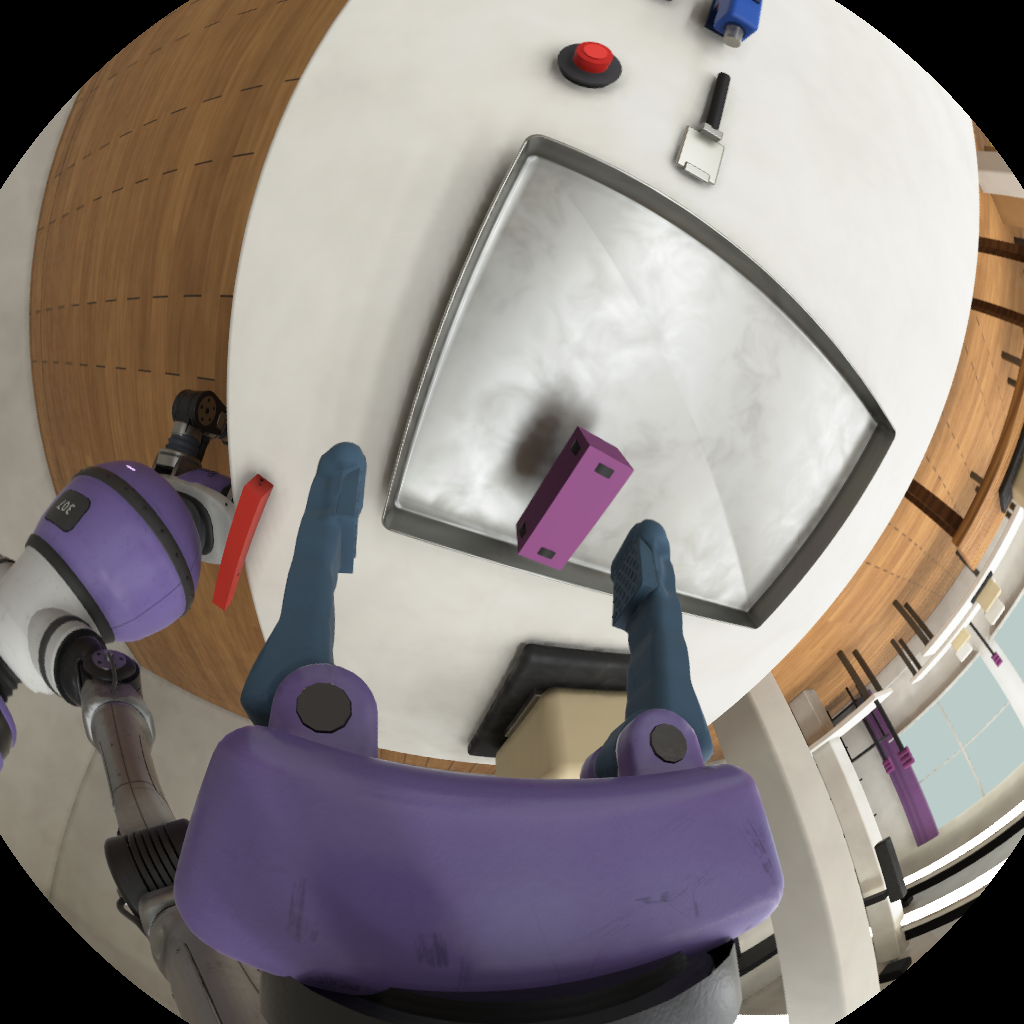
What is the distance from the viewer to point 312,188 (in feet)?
0.838

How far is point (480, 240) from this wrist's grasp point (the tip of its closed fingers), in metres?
0.302

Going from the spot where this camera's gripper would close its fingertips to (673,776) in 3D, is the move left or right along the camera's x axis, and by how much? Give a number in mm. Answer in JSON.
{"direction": "right", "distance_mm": 30}

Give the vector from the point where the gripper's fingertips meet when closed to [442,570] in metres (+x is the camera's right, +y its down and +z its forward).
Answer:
(-0.101, 0.089, 0.409)

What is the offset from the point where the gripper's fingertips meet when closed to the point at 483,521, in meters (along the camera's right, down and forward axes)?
(-0.034, 0.013, 0.359)

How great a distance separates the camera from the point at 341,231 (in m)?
0.292

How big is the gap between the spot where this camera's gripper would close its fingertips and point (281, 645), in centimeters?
9.2

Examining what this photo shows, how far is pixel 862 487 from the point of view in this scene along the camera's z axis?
1.440 ft

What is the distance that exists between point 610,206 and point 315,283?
0.343 m

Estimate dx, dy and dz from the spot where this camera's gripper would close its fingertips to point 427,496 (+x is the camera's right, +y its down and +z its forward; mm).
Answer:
(-106, -21, 336)

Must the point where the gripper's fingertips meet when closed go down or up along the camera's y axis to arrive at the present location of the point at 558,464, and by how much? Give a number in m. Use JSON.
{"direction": "up", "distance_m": 0.051}

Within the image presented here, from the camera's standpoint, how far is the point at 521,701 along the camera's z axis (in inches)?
27.28

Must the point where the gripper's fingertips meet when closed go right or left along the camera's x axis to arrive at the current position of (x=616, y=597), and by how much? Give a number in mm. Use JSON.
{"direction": "right", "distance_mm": 42}

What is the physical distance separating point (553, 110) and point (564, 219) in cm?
15.2

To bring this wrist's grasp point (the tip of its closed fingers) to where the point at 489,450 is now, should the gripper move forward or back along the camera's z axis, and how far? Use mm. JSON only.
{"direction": "forward", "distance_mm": 305}

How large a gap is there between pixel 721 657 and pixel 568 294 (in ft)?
2.730

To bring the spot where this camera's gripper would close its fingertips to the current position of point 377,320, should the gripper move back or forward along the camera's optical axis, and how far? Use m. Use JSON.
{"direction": "forward", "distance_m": 0.219}

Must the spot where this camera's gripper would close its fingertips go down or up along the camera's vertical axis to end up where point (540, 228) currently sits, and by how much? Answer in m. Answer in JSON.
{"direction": "up", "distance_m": 0.301}

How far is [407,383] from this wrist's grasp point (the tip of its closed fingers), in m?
0.323

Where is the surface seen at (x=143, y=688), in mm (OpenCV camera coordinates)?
(-3931, 1883, 2109)
